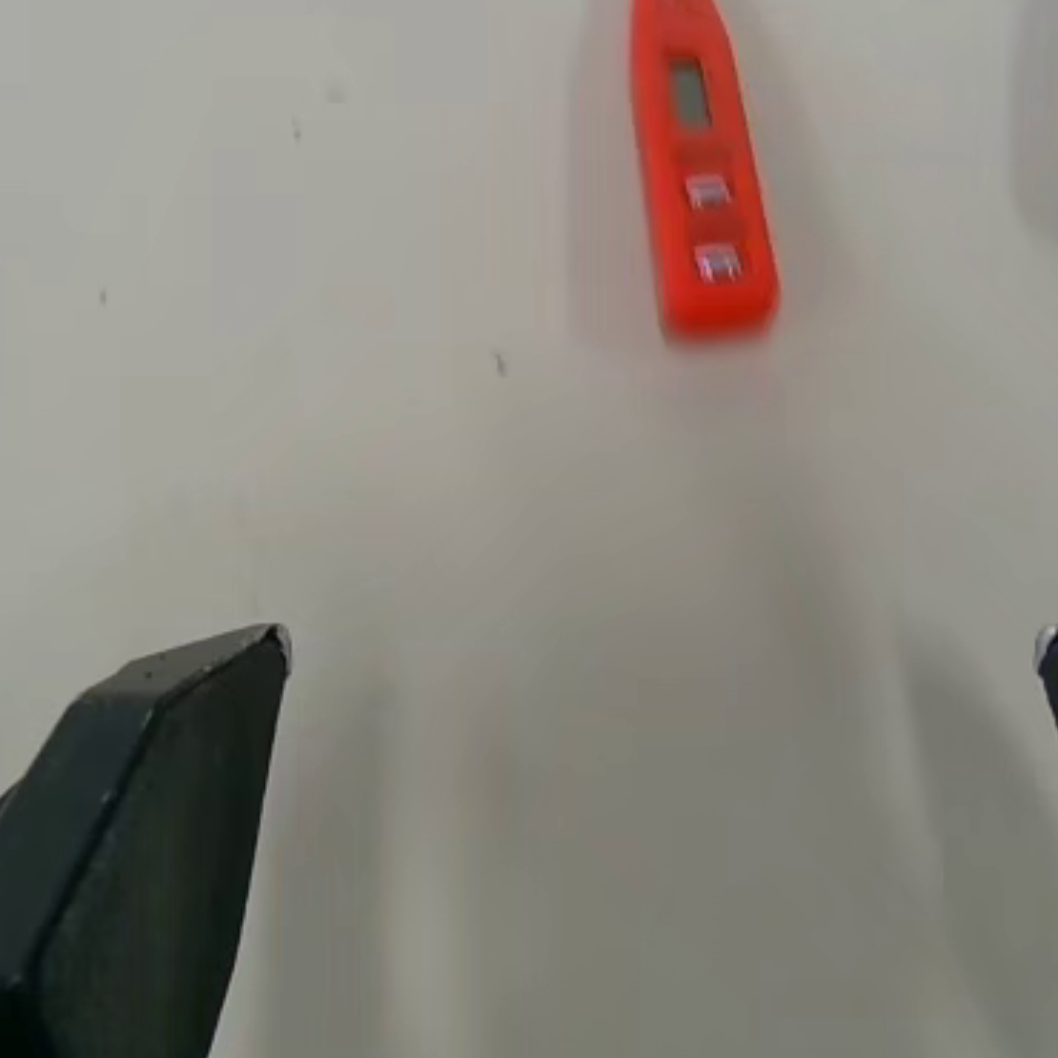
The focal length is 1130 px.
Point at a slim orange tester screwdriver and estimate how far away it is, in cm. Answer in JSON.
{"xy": [707, 227], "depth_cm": 16.8}
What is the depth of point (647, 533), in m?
0.160
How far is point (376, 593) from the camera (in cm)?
15.7
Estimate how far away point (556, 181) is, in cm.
18.1
